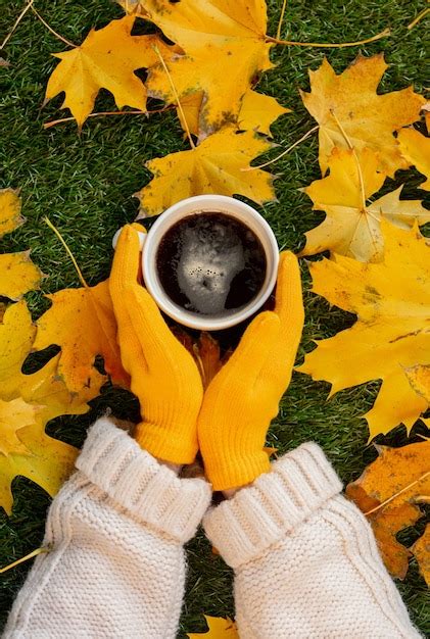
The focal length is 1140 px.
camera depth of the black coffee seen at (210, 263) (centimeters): 78.0
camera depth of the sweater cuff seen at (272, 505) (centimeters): 76.5
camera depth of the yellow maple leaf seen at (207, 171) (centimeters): 79.8
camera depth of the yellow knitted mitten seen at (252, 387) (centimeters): 77.5
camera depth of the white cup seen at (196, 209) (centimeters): 77.7
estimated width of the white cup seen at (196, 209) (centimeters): 9.1
